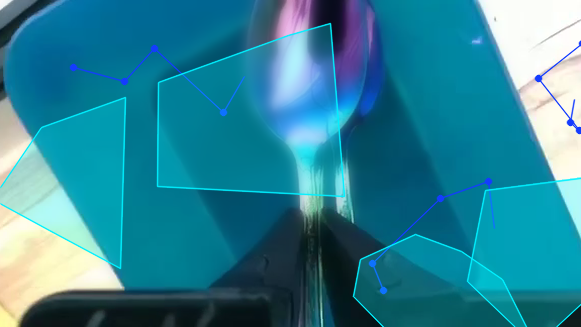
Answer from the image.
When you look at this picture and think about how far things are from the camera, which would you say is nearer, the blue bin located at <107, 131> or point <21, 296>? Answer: The blue bin located at <107, 131>.
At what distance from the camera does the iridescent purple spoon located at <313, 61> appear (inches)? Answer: 4.1 in.
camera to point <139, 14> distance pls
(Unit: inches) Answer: 4.1 in.
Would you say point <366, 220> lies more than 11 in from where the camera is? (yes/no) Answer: No.
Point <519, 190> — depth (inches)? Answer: 4.1 in.
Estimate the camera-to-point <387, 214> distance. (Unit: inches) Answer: 6.2 in.
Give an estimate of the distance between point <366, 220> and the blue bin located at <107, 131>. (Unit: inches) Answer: 4.6 in.
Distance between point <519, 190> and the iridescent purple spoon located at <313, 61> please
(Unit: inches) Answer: 3.0 in.
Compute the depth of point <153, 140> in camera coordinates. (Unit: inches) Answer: 5.7 in.
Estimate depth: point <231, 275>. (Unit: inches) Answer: 2.5 in.
